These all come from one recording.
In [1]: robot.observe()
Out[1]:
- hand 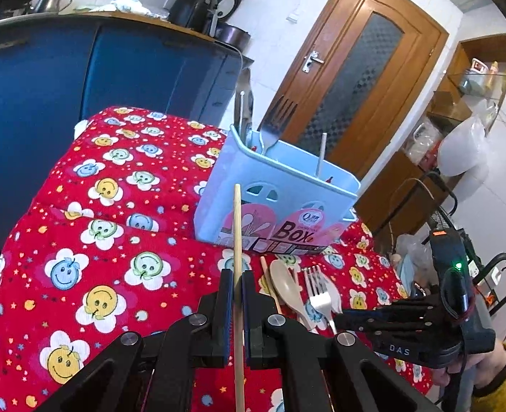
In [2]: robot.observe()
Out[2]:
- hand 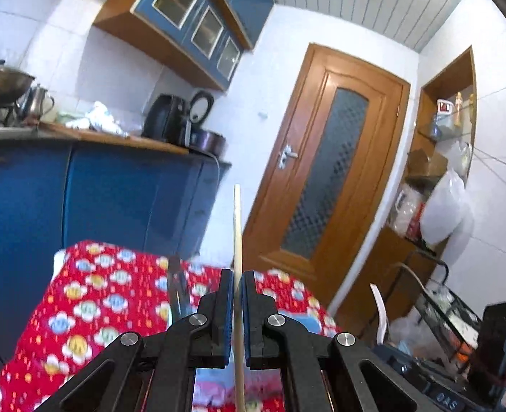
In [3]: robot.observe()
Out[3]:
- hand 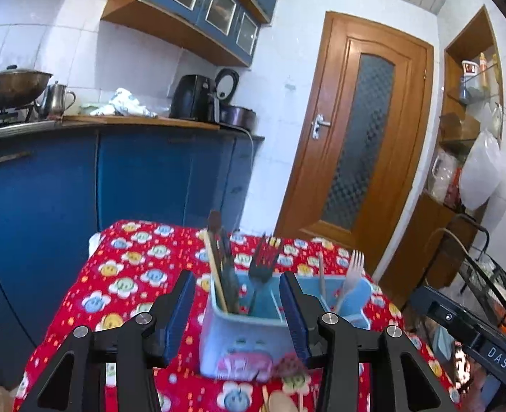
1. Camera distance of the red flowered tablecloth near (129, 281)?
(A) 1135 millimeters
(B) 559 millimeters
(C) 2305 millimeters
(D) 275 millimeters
(D)
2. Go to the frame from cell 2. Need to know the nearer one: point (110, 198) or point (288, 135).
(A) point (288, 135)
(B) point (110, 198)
(B)
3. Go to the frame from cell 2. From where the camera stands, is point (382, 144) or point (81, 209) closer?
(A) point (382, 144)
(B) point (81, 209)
(B)
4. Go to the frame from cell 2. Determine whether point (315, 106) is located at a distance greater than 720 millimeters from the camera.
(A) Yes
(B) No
(A)
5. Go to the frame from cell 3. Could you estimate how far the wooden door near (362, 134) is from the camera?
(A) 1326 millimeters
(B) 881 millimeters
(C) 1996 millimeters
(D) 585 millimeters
(A)
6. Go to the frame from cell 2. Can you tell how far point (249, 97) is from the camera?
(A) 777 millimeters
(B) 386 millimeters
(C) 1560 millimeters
(C)
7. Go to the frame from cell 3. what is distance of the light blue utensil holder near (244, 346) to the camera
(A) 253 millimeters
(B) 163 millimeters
(B)
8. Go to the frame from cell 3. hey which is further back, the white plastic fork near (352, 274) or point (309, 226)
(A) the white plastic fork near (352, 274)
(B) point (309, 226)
(B)
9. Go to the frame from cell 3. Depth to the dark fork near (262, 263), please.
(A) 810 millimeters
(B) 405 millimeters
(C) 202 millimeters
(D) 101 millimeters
(C)
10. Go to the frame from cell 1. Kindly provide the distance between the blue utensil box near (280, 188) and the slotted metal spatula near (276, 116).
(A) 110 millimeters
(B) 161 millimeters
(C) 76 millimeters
(C)
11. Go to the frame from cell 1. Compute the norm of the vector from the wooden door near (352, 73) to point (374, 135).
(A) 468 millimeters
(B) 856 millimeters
(A)
